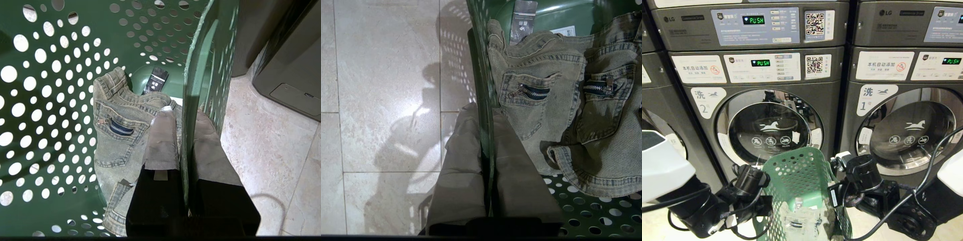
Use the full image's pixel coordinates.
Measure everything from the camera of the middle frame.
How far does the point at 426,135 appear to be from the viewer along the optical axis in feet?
2.447

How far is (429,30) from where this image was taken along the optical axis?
2.367ft

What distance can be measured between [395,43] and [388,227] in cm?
65.5

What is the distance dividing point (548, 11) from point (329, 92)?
0.712 metres

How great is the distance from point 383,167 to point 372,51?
401 mm

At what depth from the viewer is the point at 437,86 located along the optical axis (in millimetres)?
738

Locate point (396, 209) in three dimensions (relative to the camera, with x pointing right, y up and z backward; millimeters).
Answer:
(-309, -323, -753)

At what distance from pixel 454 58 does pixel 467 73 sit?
0.069 meters

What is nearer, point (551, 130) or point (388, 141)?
point (551, 130)

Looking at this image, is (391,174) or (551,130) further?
(391,174)

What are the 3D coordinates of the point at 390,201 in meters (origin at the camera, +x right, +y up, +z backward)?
(-0.328, -0.293, -0.749)

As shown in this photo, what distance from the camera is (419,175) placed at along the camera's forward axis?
29.63 inches

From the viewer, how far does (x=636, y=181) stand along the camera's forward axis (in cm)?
26.9

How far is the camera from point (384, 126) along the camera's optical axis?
2.389 ft

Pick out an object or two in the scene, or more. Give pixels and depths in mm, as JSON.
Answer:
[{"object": "tiled floor", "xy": [342, 116], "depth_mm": 710}]

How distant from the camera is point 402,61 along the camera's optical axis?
0.718m

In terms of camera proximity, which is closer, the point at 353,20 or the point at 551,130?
the point at 551,130

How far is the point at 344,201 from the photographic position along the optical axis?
2.408 ft
